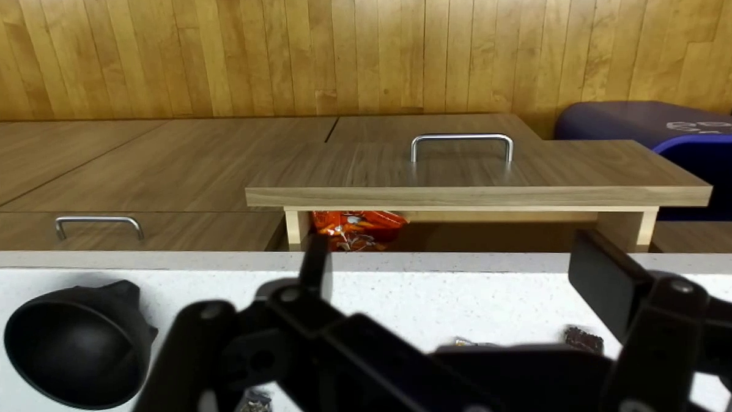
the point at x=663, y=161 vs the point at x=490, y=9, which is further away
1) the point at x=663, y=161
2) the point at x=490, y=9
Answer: 2)
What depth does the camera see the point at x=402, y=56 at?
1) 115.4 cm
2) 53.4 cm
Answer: 1)
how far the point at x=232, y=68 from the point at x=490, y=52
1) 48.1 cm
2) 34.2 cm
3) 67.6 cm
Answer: 3)
